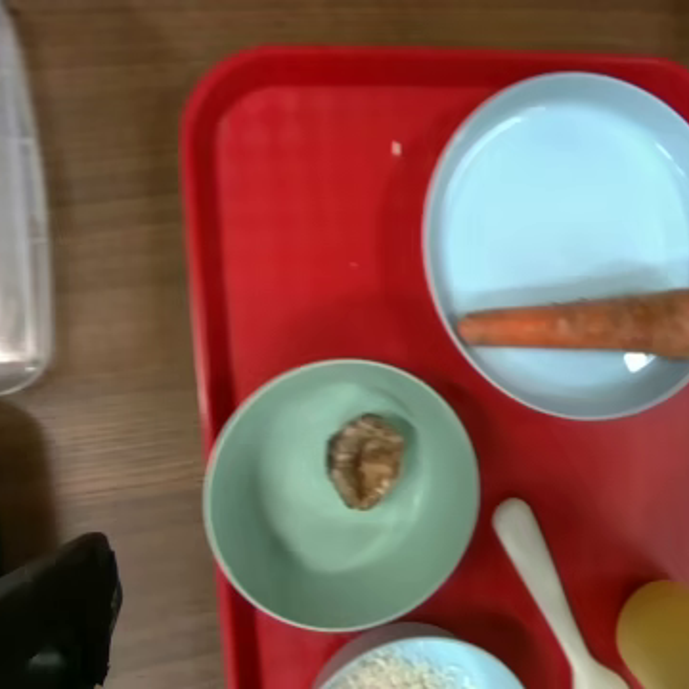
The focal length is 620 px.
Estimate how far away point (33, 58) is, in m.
0.290
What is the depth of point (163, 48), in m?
0.304
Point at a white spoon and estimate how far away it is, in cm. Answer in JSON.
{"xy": [513, 519], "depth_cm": 32.6}
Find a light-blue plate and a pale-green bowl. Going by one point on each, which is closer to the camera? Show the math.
Light-blue plate: pixel (582, 201), depth: about 34.6 cm
Pale-green bowl: pixel (335, 565), depth: about 30.0 cm
Compare the depths: 30.0 < 34.6
Answer: pale-green bowl
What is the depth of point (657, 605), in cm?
32.3
